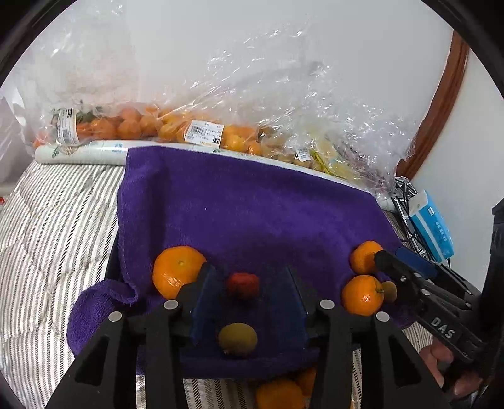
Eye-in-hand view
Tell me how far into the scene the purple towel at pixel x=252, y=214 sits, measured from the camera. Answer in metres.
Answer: The camera is 0.211 m from the purple towel at pixel x=252, y=214.
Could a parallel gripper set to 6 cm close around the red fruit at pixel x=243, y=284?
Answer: yep
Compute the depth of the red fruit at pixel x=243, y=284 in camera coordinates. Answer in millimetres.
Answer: About 134 mm from the camera.
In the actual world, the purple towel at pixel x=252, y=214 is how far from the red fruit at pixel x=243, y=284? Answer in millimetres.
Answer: Roughly 93 mm in a straight line.
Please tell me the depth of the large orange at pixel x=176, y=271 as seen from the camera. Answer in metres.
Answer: 0.116 m, roughly.
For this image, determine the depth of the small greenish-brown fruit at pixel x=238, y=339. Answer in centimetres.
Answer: The small greenish-brown fruit at pixel x=238, y=339 sits about 10.6 cm away.
